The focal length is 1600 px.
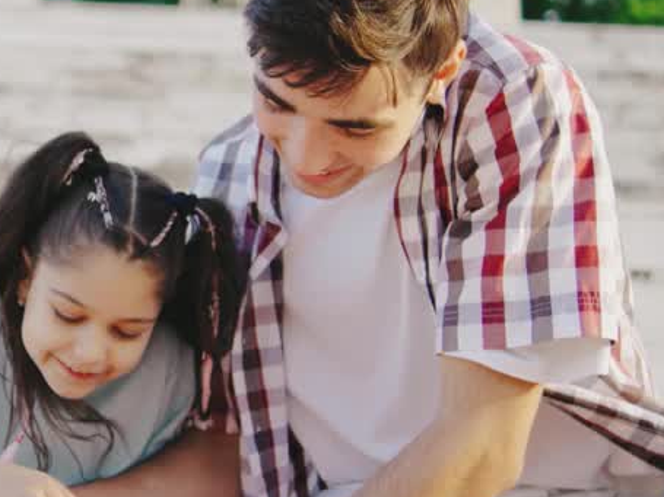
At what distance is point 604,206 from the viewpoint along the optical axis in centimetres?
195

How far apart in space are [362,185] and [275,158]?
13 cm

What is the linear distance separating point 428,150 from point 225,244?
0.34m

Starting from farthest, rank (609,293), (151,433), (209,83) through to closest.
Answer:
(209,83) → (151,433) → (609,293)

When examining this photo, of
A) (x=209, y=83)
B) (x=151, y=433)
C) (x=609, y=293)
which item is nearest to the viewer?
(x=609, y=293)

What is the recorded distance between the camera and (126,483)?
84.2 inches

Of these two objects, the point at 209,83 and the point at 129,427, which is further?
the point at 209,83

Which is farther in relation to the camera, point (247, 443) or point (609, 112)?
point (609, 112)

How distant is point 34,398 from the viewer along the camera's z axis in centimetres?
216

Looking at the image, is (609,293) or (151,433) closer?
(609,293)

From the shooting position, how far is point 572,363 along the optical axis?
191 cm

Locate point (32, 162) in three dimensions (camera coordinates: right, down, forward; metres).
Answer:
(-0.43, -0.12, 2.26)

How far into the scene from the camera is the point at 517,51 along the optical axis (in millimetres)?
1954

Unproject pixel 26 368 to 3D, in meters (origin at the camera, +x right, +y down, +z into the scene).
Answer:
(-0.42, 0.17, 2.16)

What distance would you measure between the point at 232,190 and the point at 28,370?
1.28 feet

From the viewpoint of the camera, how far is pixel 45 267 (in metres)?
2.15

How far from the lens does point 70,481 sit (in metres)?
2.22

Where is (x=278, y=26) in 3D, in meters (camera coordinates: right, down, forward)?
(-0.06, -0.25, 1.84)

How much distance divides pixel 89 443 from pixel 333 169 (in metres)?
0.56

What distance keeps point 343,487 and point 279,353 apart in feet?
0.64

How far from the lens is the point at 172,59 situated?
580 centimetres

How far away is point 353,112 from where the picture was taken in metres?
1.86

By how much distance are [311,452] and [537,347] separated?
399 mm
